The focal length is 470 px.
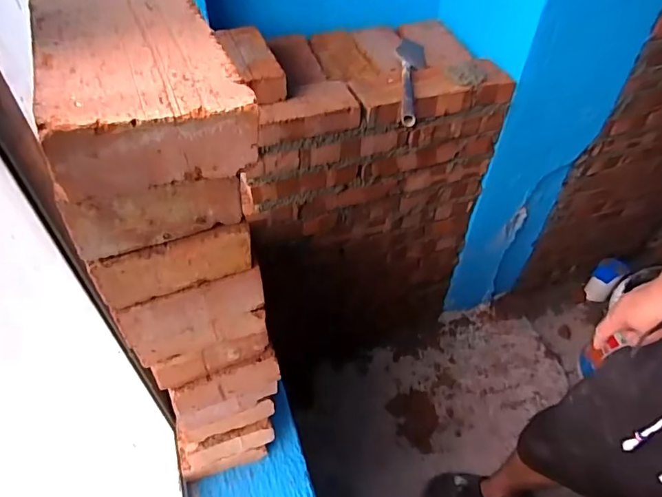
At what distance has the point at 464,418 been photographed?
4.304 feet

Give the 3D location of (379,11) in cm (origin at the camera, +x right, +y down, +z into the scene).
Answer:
(12.2, -59.8, 118.3)

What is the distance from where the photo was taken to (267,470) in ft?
1.99

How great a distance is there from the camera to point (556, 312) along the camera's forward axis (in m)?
1.59

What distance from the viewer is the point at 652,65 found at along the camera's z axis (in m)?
1.02

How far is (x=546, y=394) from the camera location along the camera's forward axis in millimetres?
1376

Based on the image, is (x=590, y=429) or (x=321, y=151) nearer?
(x=590, y=429)

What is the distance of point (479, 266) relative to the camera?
1366mm

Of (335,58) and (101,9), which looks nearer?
(101,9)

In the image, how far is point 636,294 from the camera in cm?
60.7

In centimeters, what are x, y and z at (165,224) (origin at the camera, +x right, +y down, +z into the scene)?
(-10.2, -1.5, 28.9)

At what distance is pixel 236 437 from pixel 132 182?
388mm

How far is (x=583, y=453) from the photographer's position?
0.72m

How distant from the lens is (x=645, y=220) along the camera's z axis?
5.054 ft

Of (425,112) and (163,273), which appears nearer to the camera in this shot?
(163,273)

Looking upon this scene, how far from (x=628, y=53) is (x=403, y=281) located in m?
0.73

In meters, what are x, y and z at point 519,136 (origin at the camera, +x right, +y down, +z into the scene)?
(0.425, -0.252, 1.056)

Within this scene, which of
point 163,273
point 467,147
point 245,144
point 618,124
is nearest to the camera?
point 245,144

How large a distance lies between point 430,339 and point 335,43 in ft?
2.98

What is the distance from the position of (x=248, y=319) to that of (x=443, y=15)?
108.8 centimetres

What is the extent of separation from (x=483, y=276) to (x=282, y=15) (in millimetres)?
932

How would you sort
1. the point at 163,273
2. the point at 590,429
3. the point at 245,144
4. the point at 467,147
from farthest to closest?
the point at 467,147, the point at 590,429, the point at 163,273, the point at 245,144

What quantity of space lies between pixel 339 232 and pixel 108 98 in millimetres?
839
